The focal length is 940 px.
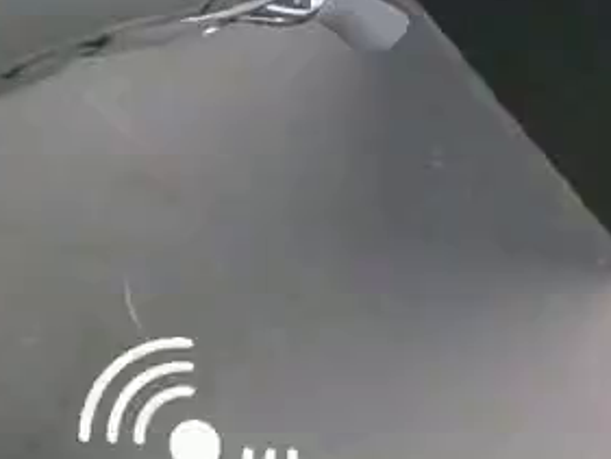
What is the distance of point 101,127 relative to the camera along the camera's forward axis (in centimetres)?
26.9

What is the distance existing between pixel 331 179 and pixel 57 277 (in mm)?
91

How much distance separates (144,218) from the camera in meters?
0.27

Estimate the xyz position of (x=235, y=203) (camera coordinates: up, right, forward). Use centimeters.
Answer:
(0.8, -1.8, 28.2)

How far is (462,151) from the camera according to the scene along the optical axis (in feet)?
1.09

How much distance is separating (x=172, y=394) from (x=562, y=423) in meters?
0.14

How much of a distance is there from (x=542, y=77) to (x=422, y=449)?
141 millimetres

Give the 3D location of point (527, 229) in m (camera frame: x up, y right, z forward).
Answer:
(0.000, 0.081, 0.334)

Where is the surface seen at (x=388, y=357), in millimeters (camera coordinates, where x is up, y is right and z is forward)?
(-39, 26, 287)

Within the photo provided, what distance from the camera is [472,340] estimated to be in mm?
305

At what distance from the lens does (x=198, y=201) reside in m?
0.28

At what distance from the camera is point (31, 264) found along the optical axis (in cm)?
24.5

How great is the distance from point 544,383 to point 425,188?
7.9 cm

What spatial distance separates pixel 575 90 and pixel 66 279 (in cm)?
18.2

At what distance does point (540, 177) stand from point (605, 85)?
47 mm

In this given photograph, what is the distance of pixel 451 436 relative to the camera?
287mm

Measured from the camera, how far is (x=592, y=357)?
0.33 m

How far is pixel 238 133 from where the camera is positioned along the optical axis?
0.29 m
